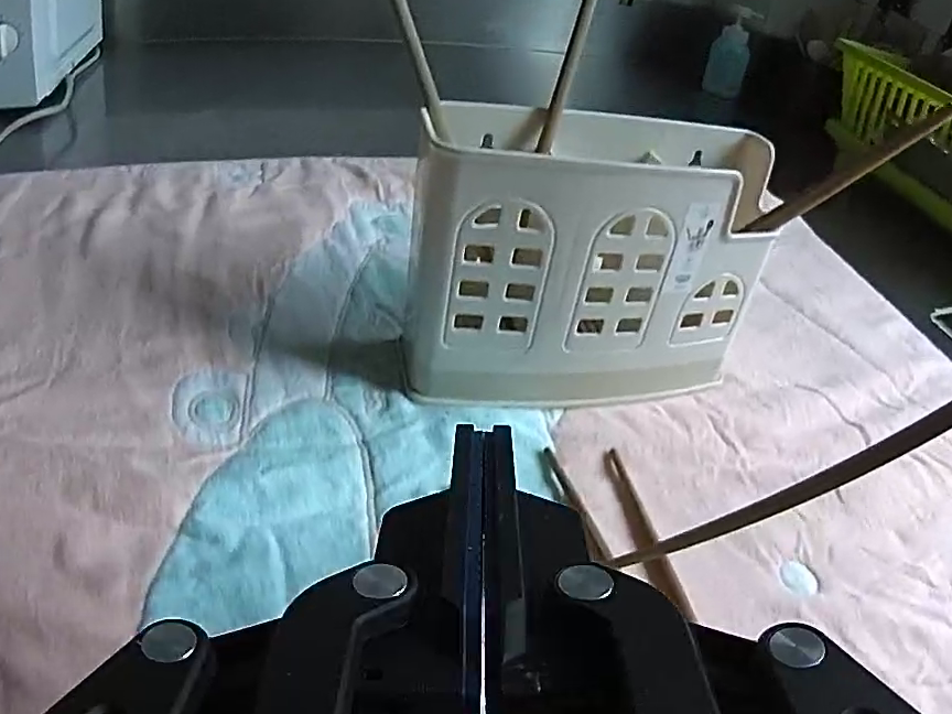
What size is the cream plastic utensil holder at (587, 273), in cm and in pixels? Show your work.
Real size ~ 15.6 cm
Opposite edges: (584, 404), (601, 113)
Apparent size = sqrt((601 - 584)**2 + (404 - 113)**2) = 291 px
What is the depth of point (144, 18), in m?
0.916
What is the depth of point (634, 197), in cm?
30.0
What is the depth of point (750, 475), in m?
0.334
